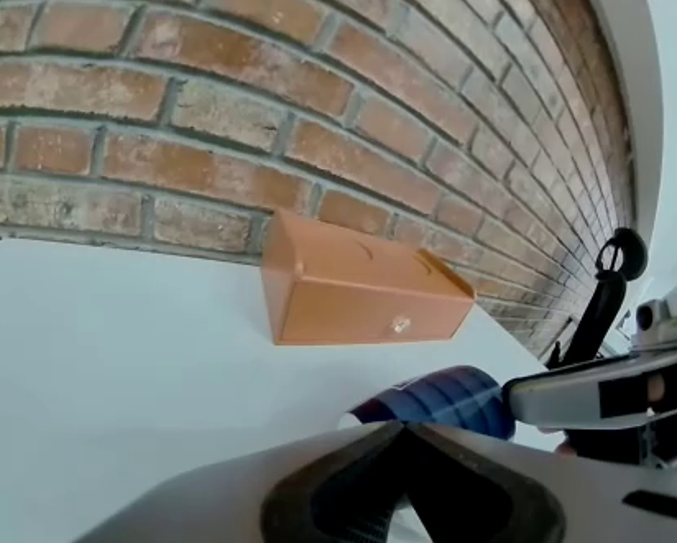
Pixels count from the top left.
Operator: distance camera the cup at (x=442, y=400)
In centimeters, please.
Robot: Roughly 11.3cm.
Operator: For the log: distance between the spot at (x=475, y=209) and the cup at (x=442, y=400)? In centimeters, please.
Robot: 38.6cm
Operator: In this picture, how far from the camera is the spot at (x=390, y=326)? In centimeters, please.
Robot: 25.4cm from the camera.
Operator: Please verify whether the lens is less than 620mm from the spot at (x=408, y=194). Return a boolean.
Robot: true
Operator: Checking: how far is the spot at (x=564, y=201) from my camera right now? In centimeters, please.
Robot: Somewhere near 47.7cm.
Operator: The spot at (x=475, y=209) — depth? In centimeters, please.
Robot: Looks like 39.7cm.
